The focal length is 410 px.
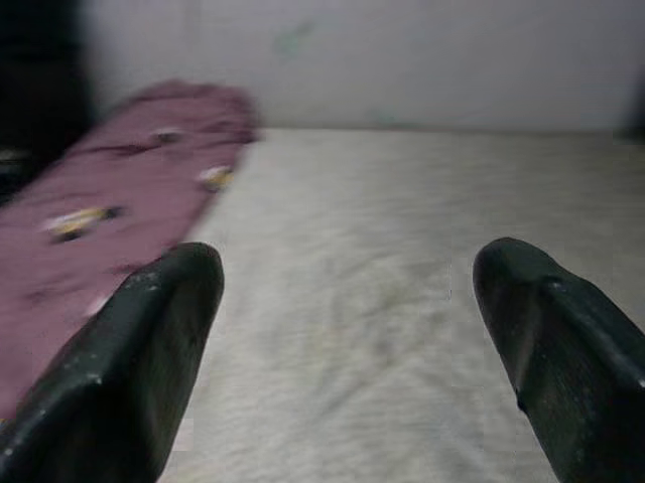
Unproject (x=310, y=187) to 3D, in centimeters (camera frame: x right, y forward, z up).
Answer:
(-3.3, 97.9, 13.2)

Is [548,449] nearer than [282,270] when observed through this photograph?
Yes

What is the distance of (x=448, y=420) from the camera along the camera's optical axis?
0.479 metres

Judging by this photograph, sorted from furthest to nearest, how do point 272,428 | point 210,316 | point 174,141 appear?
point 174,141 > point 272,428 > point 210,316

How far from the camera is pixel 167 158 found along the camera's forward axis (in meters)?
1.037

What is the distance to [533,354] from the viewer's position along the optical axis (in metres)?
0.076

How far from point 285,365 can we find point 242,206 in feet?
1.474

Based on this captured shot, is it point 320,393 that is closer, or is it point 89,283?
point 320,393

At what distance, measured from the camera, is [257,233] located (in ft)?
2.676

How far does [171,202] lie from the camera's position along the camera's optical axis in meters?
0.872

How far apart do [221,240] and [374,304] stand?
0.331m

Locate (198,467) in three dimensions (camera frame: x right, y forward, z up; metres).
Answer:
(-0.134, 0.433, -0.239)

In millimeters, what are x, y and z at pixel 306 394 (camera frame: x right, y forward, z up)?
(-22, 508, -189)

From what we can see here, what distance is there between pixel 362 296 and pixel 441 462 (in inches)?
10.99

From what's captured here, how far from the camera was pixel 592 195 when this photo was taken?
0.959 metres

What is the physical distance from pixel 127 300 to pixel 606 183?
1203 millimetres

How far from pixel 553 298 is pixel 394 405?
468 millimetres

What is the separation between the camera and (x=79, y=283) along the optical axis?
2.117 ft

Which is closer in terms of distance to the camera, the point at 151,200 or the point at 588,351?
the point at 588,351

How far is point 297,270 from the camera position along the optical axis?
28.31 inches

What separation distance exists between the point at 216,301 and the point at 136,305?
3.3 centimetres

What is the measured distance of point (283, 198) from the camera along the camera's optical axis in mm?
931

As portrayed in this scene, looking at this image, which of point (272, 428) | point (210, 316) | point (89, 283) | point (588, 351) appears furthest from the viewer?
point (89, 283)
